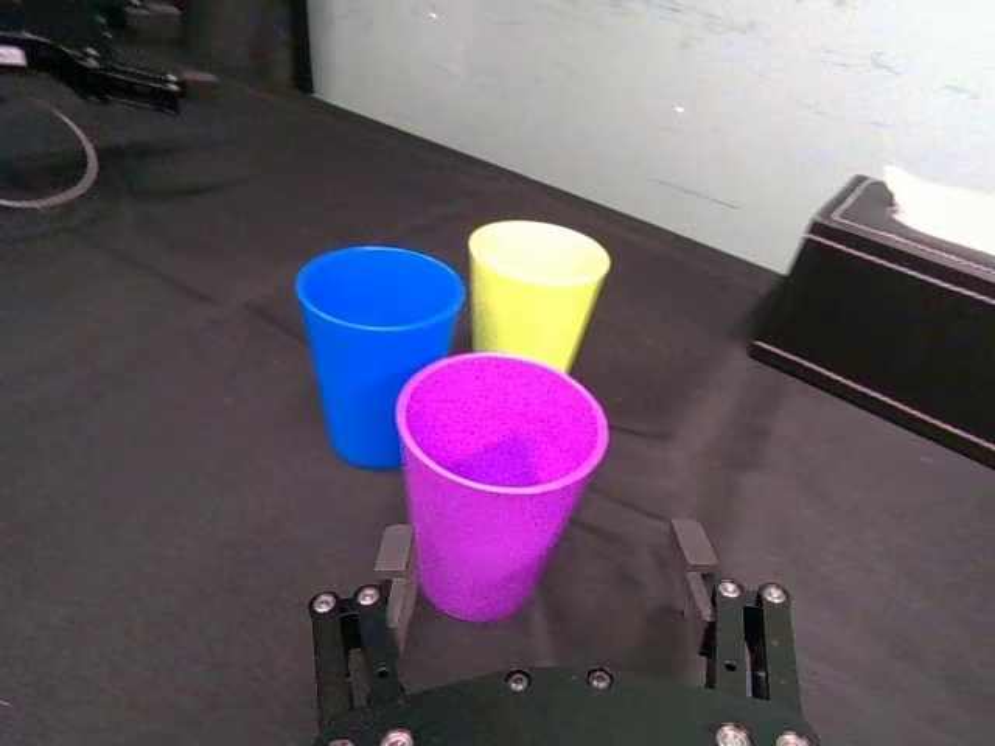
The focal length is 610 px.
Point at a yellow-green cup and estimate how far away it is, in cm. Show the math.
Location: (526, 310)
Edge pixels: (471, 277), (592, 305)
Size in the image = √((592 - 471)² + (305 - 277)²) = 124 px
True size ≈ 5.6 cm
Depth = focal length × true size / size in the image = 610 × 5.6 / 124 = 27.5 cm
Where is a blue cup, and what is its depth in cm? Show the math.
Location: (381, 303)
Edge pixels: (334, 447), (392, 247)
Size in the image = √((392 - 334)² + (447 - 247)²) = 208 px
True size ≈ 9.1 cm
Depth = focal length × true size / size in the image = 610 × 9.1 / 208 = 26.7 cm
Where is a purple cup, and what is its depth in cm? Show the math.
Location: (502, 434)
Edge pixels: (493, 355), (526, 598)
Size in the image = √((526 - 493)² + (598 - 355)²) = 245 px
True size ≈ 8.7 cm
Depth = focal length × true size / size in the image = 610 × 8.7 / 245 = 21.7 cm
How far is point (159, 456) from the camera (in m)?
0.259
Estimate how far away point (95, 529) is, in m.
0.228
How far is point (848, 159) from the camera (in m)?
0.655
